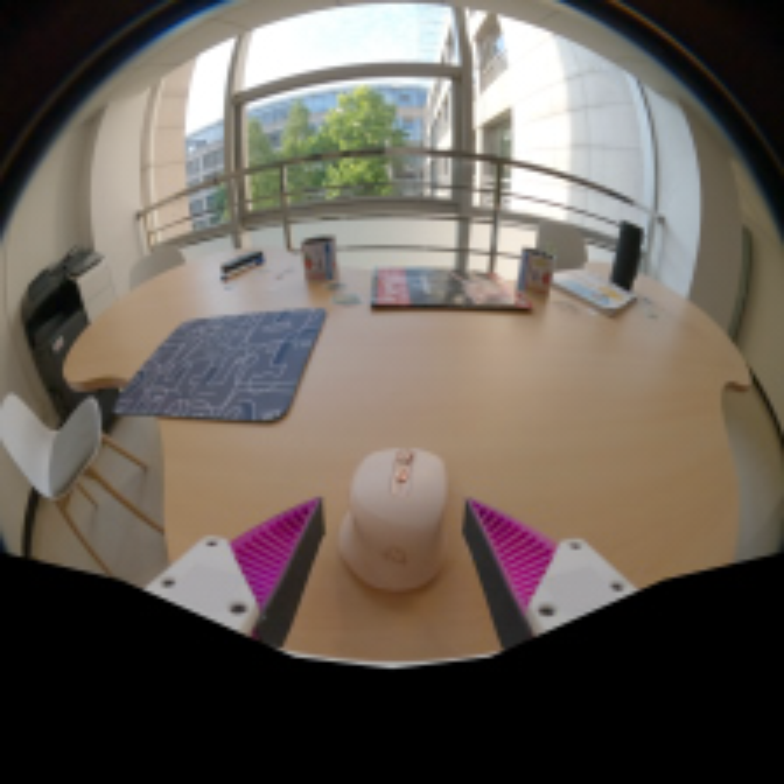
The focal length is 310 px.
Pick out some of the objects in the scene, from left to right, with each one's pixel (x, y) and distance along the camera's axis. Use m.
1. white chair: [166, 257]; 1.138 m
2. green tree: [218, 201]; 1.585 m
3. dark blue mouse pad: [229, 365]; 0.357 m
4. green tree: [264, 187]; 1.559 m
5. small card box: [320, 257]; 0.551 m
6. beige computer mouse: [390, 533]; 0.164 m
7. colorful board game box: [390, 285]; 0.540 m
8. metal railing: [428, 183]; 1.550 m
9. small card box: [537, 267]; 0.511 m
10. white chair: [561, 239]; 1.270 m
11. white booklet: [603, 295]; 0.558 m
12. black rectangular speaker: [631, 239]; 0.577 m

